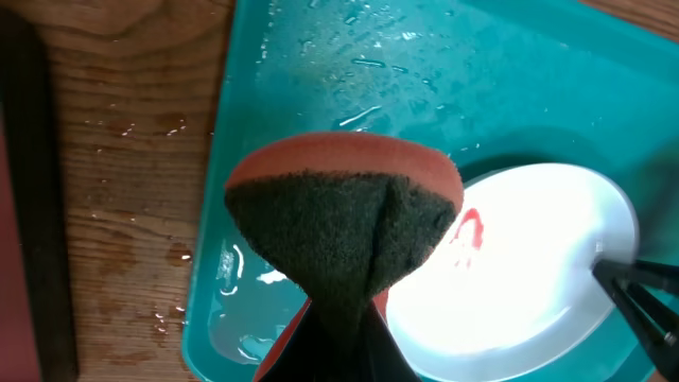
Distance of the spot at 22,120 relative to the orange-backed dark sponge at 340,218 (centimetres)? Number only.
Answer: 17.8
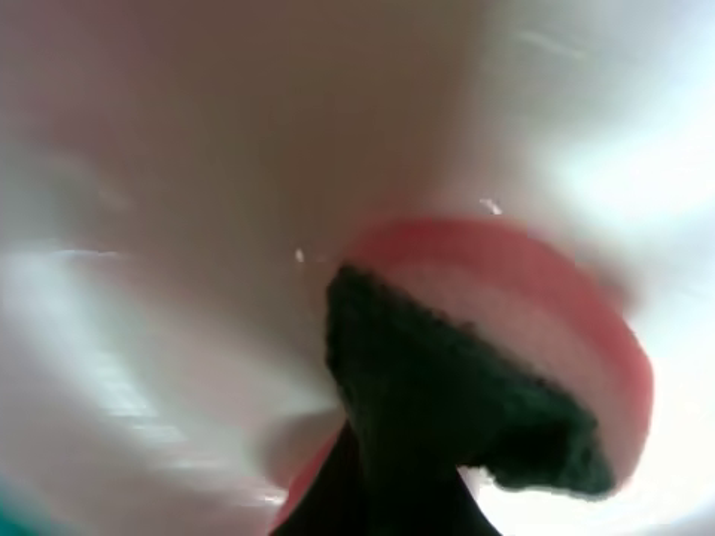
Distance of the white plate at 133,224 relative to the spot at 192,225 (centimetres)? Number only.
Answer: 1.0
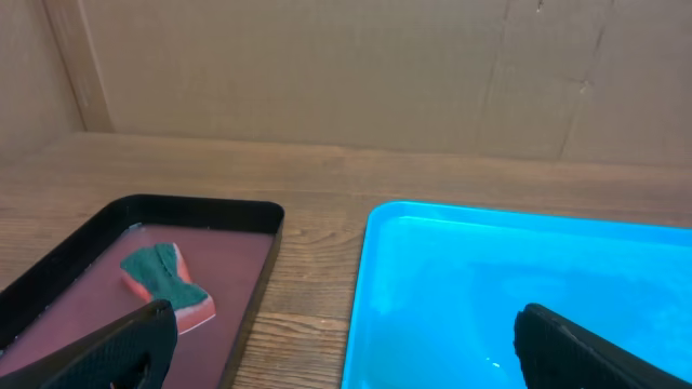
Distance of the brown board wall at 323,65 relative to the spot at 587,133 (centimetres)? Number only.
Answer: 46.1
